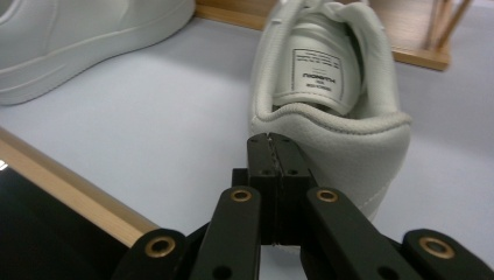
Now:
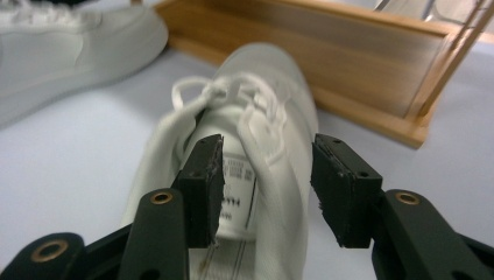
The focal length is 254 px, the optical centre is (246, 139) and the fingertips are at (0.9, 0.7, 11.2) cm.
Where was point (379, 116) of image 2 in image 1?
[403, 48]
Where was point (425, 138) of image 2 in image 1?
[450, 61]
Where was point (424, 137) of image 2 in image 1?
[448, 61]
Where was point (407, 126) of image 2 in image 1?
[431, 54]
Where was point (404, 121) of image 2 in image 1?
[427, 51]
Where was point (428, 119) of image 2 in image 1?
[447, 49]
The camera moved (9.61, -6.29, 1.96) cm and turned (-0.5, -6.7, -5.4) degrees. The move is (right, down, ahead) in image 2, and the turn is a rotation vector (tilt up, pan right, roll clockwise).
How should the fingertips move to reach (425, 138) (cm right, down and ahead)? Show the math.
In image 1: (450, 61)
Lens distortion: small
Without the rotation = (450, 61) rotated by (0.5, 6.7, 5.4) degrees = (513, 73)
Disparity in x = 513 - 425 = 88 px
Pixels from centre = 513 - 246 = 267 px
Depth = (focal length * move right - pixels from centre * move ahead) / disparity = (254 * 9.61 - 267 * 1.96) / 88 = (2440.94 - 523.32) / 88 = 1917.62 / 88 = 21.8 cm
Right of the camera = (x - centre x) * depth / focal length = (425 - 246) * 21.8 / 254 = 15.4 cm
Down from the camera = (y - centre y) * depth / focal length = (138 - 139) * 21.8 / 254 = -0.1 cm
From the fingertips = (right, down, depth) - fingertips = (15.4, -0.1, 21.8) - (0.9, 0.7, 11.2) = (14.5, -0.8, 10.6) cm
Between the fingers? no
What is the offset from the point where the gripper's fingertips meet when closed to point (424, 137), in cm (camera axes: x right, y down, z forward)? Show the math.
In image 1: (448, 61)
Lens distortion: small
Without the rotation = (448, 61) rotated by (0.5, 6.7, 5.4) degrees = (510, 73)
Disparity in x = 510 - 424 = 86 px
Pixels from centre = 510 - 246 = 264 px
Depth = (focal length * move right - pixels from centre * move ahead) / disparity = (254 * 9.61 - 264 * 1.96) / 86 = (2440.94 - 517.44) / 86 = 1923.5 / 86 = 22.4 cm
Right of the camera ≈ 15.9 cm
Down from the camera ≈ -0.2 cm
From the fingertips = (right, down, depth) - fingertips = (15.9, -0.2, 22.4) - (0.9, 0.7, 11.2) = (15.0, -0.9, 11.2) cm
Between the fingers? no
